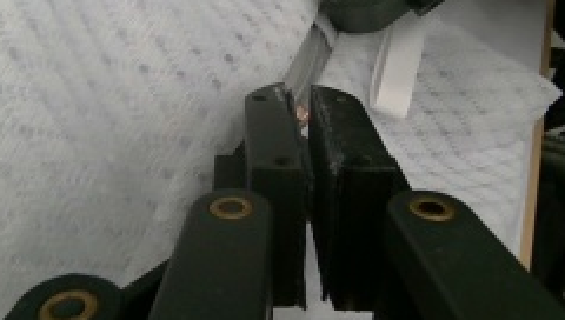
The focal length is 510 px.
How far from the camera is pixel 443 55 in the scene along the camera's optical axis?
149 millimetres

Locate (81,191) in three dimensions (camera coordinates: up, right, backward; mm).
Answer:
(-6, -38, -94)

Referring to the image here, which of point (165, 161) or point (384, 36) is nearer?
point (165, 161)

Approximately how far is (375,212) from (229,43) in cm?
6.1

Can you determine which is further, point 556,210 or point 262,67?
point 556,210

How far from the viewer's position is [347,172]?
76mm

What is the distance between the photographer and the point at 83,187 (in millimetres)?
94

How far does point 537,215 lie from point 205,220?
258 millimetres

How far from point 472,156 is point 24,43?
0.398 feet

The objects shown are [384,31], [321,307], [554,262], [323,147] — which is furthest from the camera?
[554,262]

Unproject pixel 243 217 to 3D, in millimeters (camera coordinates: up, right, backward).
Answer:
(-8, -5, -69)

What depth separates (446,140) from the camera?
0.15 meters

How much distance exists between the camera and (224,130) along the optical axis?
113 mm

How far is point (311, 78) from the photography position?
0.428 ft

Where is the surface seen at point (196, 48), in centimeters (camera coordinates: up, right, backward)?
(2.6, -2.0, -11.4)

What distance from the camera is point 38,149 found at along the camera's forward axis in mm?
91

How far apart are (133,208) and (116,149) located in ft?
0.04

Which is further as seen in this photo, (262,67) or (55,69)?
(262,67)

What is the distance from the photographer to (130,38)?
106 mm

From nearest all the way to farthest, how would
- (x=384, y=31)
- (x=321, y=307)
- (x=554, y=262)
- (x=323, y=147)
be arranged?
(x=323, y=147), (x=321, y=307), (x=384, y=31), (x=554, y=262)

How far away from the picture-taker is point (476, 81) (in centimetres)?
15.0
